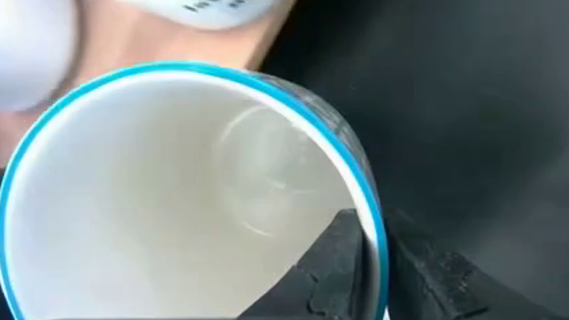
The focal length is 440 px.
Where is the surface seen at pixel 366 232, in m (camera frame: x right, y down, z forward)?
(0.017, 0.015, 0.090)

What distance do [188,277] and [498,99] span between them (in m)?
0.166

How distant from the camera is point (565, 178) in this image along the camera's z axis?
0.198m

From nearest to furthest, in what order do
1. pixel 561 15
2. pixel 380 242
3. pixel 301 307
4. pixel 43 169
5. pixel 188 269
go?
pixel 301 307
pixel 380 242
pixel 43 169
pixel 188 269
pixel 561 15

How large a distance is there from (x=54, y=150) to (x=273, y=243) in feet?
0.248

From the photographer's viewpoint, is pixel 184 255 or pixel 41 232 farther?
pixel 184 255

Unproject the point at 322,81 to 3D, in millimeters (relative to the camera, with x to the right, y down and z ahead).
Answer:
(22, -45, 248)

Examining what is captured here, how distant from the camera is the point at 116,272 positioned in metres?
0.131

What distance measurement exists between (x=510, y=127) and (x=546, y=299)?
0.089 metres

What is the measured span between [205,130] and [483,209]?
15.2cm

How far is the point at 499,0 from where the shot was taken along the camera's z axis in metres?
0.203

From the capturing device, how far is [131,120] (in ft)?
0.387

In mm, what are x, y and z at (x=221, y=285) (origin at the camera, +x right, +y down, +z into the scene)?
(-20, 40, 145)

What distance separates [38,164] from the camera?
108 millimetres

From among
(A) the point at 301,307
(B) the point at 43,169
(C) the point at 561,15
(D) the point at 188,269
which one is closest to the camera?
(A) the point at 301,307

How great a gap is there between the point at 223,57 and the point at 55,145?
0.415ft

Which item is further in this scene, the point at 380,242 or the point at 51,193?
the point at 51,193

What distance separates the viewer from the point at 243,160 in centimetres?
15.2

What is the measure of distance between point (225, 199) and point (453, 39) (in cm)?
14.3

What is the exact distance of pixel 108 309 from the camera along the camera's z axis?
0.412 feet

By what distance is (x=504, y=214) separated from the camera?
212 millimetres

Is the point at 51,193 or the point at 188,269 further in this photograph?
the point at 188,269

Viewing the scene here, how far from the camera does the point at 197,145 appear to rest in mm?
143
